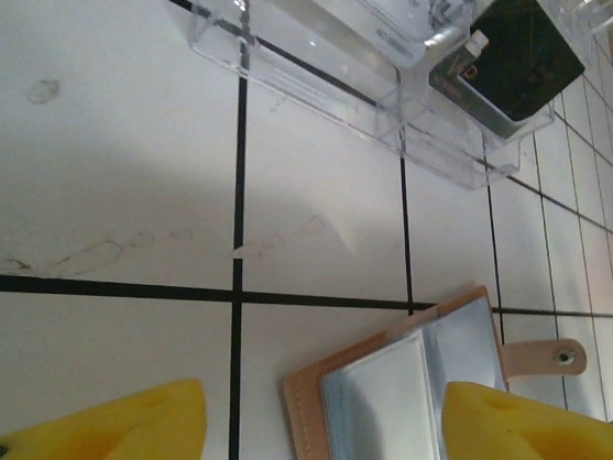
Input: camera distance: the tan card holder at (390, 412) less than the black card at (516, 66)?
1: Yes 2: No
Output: 1
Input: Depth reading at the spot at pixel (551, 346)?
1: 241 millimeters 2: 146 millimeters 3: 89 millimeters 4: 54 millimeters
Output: 1
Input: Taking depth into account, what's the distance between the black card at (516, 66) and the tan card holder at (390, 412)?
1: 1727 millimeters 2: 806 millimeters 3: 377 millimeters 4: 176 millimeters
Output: 4
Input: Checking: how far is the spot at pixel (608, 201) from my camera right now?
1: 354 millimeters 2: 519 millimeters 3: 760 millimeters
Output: 2
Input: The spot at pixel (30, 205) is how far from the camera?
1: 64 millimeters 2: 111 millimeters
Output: 2
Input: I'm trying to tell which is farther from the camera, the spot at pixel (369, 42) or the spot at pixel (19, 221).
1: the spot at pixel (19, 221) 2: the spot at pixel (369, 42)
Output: 2
